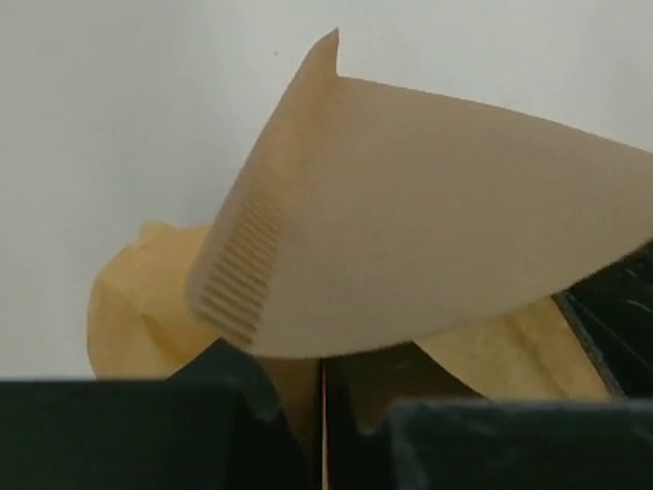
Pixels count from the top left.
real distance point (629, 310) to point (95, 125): 55.4 centimeters
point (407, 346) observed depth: 9.1 centimeters
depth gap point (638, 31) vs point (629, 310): 41.5 centimeters
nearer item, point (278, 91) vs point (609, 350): Point (609, 350)
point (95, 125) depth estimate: 59.3 centimeters
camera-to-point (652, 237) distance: 10.1 centimeters
